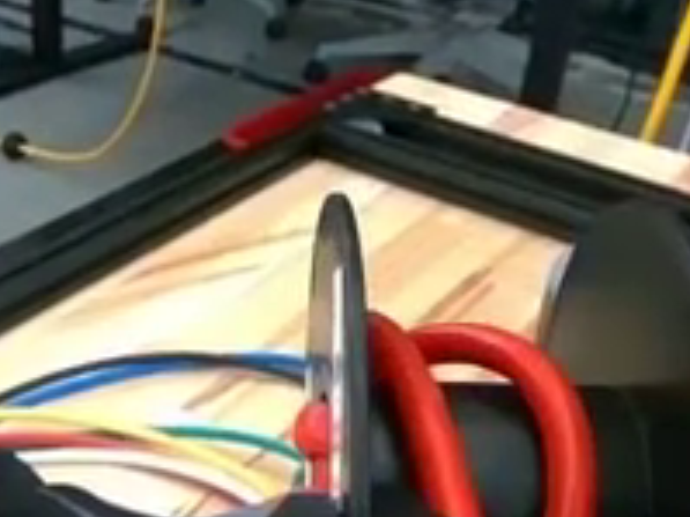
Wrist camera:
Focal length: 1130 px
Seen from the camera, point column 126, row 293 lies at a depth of 555 millimetres.
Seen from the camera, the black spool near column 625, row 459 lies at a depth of 133 millimetres.
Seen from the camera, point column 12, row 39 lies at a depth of 3340 millimetres.
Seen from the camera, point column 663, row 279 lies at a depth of 137 millimetres.
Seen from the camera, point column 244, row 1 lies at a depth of 3629 millimetres.
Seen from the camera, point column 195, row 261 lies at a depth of 593 millimetres.
